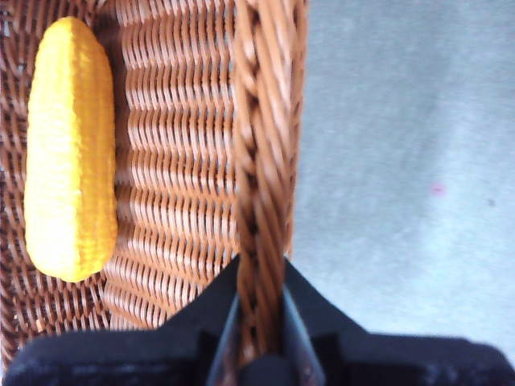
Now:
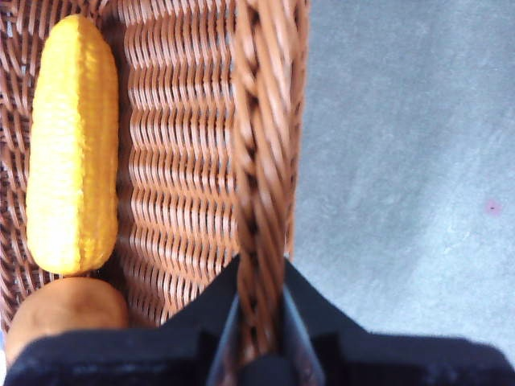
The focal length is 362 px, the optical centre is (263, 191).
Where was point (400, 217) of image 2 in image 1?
[350, 209]
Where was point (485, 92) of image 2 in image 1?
[414, 77]
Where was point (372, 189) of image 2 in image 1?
[320, 185]
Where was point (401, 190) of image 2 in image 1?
[347, 183]
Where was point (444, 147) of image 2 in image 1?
[382, 136]
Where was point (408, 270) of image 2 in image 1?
[364, 259]
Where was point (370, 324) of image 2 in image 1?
hidden
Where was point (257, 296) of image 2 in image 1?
on the gripper
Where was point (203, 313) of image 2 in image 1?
on the gripper
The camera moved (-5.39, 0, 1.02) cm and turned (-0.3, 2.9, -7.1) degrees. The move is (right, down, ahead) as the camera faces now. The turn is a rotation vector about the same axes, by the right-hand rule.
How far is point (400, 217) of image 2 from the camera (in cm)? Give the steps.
Match in image 1: (350, 209)
Lens distortion: small
Without the rotation = (350, 209) rotated by (0.3, -2.9, 7.1) degrees = (328, 216)
Disparity in x = 328 - 400 = -72 px
Pixels from centre = 328 - 263 = 65 px
Depth = (focal length * move right - pixels from centre * move ahead) / disparity = (362 * (-5.39) - 65 * 1.02) / (-72) = (-1951.18 - 66.3) / (-72) = -2017.48 / (-72) = 28.0 cm
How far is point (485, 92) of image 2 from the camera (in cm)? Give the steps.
Match in image 1: (414, 77)
Lens distortion: small
Without the rotation = (414, 77) rotated by (0.3, -2.9, 7.1) degrees = (406, 95)
Disparity in x = 406 - 485 = -79 px
Pixels from centre = 406 - 263 = 143 px
Depth = (focal length * move right - pixels from centre * move ahead) / disparity = (362 * (-5.39) - 143 * 1.02) / (-79) = (-1951.18 - 145.86) / (-79) = -2097.04 / (-79) = 26.5 cm
